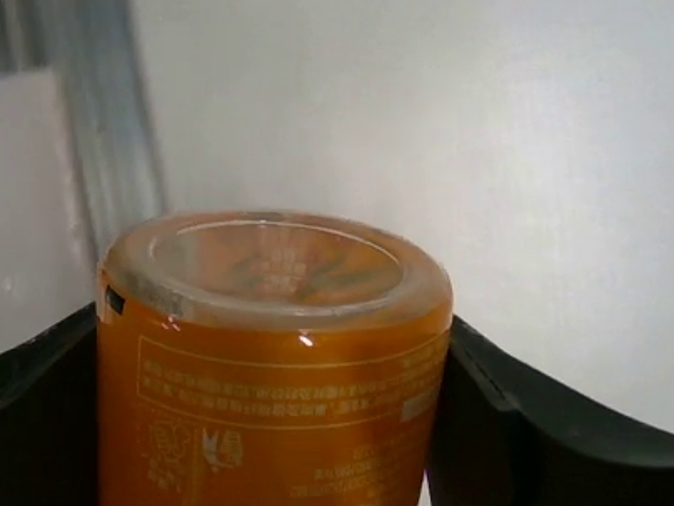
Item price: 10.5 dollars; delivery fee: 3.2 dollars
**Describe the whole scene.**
A rounded orange container with a recessed, see-through end facing up sits between dark gripper fingers. Its side has pale printing that appears upside down. Behind it is a plain whitish-grey surface, with a grey vertical strip and a pale panel on the left.

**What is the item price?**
10.5 dollars

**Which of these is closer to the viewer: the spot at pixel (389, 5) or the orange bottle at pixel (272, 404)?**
The orange bottle at pixel (272, 404).

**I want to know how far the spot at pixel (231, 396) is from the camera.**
0.10 m.

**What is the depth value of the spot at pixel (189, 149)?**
0.24 m.

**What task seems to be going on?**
Gripping and moving a container

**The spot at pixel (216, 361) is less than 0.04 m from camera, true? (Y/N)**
N.

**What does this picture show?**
An upside-down orange container with printed text on its side is held between two dark gripper fingers in front of a pale surface.

